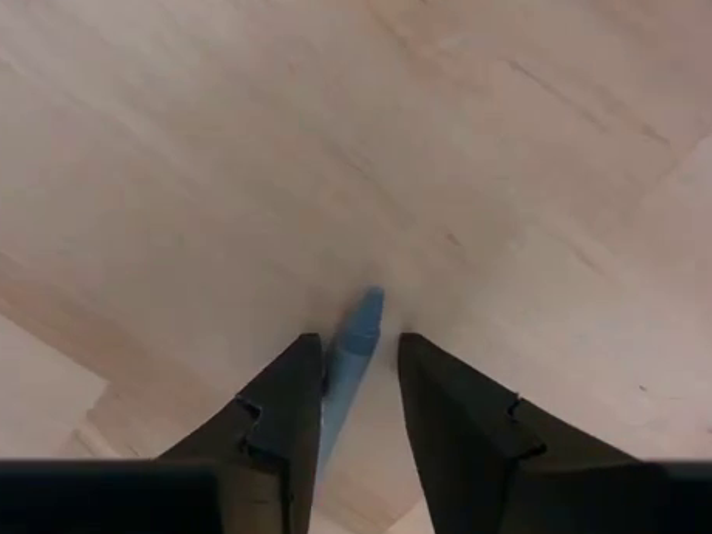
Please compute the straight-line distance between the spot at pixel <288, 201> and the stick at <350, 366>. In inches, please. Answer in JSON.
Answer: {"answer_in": 1.4}
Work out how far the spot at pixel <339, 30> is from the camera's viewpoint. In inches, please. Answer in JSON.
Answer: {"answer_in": 3.1}
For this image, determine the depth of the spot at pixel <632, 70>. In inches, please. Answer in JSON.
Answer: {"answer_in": 3.2}
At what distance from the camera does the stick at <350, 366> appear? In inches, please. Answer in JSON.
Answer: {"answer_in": 4.0}
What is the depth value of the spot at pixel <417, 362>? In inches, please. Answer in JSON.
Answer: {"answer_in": 3.7}
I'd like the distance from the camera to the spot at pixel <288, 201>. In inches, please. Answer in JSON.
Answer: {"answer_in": 3.5}
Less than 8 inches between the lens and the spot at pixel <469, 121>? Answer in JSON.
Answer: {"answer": true}
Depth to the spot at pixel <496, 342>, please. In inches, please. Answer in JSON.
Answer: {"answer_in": 4.0}
